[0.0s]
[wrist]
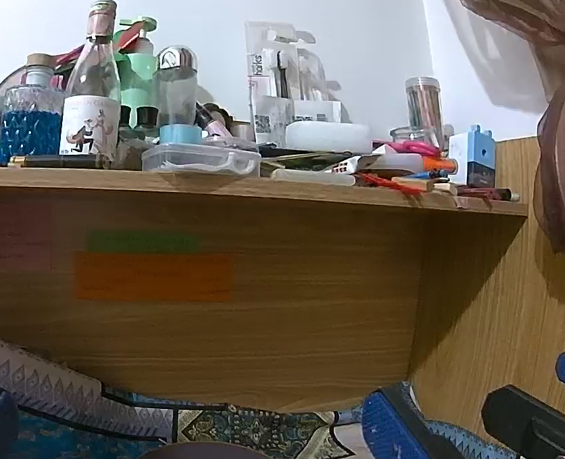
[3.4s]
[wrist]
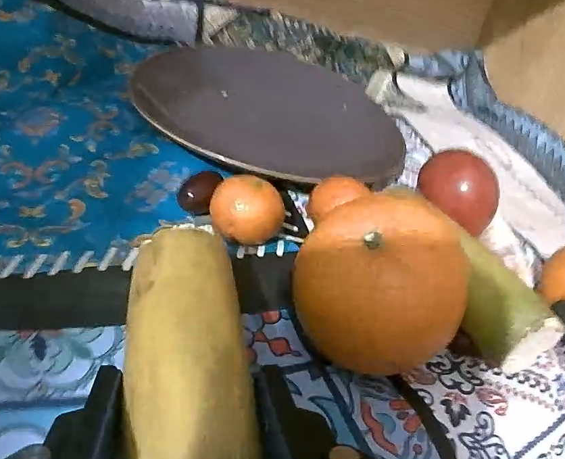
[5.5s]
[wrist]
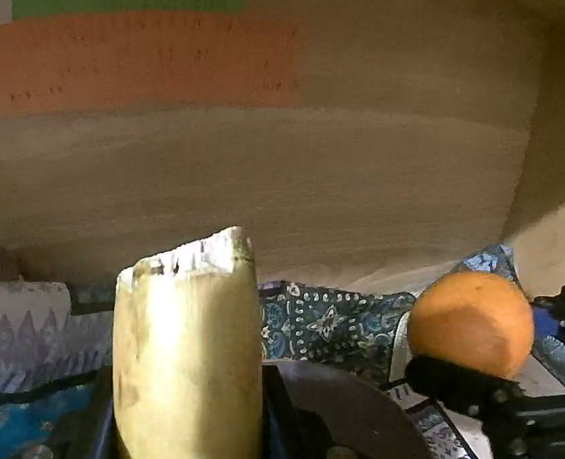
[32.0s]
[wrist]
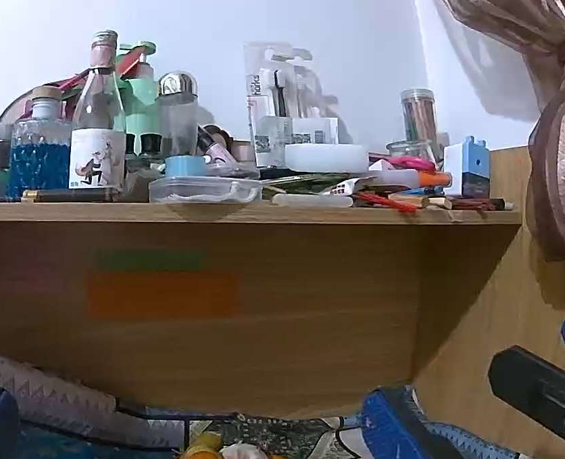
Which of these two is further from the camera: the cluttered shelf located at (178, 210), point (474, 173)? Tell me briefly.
It would be point (474, 173).
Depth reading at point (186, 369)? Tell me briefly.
Estimated at 0.537 meters.
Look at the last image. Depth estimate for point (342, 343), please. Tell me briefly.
0.623 meters.
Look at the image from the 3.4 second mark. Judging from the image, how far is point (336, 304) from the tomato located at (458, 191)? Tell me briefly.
0.113 meters
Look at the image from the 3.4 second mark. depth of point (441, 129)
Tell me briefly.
Around 0.384 meters.
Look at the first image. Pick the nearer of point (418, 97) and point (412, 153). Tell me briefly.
Point (412, 153) is in front.
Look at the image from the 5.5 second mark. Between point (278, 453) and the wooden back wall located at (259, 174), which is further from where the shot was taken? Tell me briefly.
The wooden back wall located at (259, 174) is farther.
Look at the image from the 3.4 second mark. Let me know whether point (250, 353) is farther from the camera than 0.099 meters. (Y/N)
Y
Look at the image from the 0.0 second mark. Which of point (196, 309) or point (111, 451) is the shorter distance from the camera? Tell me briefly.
Point (111, 451).
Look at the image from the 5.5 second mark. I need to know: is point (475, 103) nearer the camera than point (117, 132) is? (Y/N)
N
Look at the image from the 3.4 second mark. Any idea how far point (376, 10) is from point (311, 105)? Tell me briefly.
About 0.210 meters apart.
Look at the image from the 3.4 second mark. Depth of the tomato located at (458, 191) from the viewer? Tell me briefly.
Around 0.202 meters.
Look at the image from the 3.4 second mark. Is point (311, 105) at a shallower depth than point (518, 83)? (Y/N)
Y
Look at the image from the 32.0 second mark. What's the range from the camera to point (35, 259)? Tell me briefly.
I'd estimate 0.462 meters.
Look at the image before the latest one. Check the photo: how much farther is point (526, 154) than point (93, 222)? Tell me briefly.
By about 0.168 meters.
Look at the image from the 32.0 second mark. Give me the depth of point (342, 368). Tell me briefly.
Looks like 0.624 meters.
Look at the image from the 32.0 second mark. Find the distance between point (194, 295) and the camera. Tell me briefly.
Looks like 0.540 meters.
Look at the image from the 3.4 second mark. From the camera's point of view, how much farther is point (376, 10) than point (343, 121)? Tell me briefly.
Point (376, 10) is farther by 0.115 meters.
